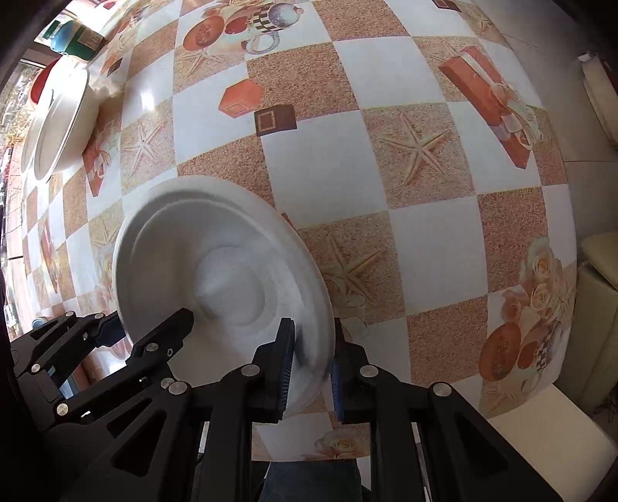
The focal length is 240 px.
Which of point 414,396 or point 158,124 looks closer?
point 414,396

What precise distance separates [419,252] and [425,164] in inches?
2.15

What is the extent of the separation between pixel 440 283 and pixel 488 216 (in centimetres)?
5.7

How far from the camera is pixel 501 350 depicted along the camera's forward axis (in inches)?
5.21

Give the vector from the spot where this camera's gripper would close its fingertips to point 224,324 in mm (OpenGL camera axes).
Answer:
(-54, -2, -10)

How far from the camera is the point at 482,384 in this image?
0.138 m

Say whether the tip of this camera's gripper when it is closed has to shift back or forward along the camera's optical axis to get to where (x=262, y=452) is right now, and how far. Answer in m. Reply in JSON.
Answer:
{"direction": "forward", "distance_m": 0.040}

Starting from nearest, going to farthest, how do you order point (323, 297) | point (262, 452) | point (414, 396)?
point (414, 396) < point (323, 297) < point (262, 452)

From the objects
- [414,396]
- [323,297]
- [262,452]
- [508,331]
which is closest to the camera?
[414,396]

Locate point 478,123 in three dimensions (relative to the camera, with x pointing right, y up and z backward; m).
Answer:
(0.117, 0.096, -0.112)

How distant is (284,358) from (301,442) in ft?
0.457

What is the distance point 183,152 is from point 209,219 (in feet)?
0.227

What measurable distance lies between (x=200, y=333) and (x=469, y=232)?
0.187 metres

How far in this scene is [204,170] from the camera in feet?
0.451

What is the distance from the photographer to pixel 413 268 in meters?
0.134

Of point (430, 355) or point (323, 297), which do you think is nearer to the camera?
point (323, 297)

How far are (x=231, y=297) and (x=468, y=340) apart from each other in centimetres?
16.4

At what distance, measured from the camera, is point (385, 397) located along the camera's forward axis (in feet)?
0.206

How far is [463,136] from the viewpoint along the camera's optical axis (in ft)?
0.380

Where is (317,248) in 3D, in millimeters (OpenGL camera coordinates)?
(5, 8, -138)

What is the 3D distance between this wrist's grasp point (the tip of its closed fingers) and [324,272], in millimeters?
34

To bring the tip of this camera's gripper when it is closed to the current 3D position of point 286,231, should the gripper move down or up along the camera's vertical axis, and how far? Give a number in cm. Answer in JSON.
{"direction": "up", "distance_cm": 4.9}

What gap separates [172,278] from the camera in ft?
0.442

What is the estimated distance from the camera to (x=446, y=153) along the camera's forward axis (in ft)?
0.394

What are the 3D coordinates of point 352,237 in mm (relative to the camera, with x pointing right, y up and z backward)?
(25, 15, -135)

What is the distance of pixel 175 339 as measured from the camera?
11.3 cm

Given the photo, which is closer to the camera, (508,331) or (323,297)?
(323,297)
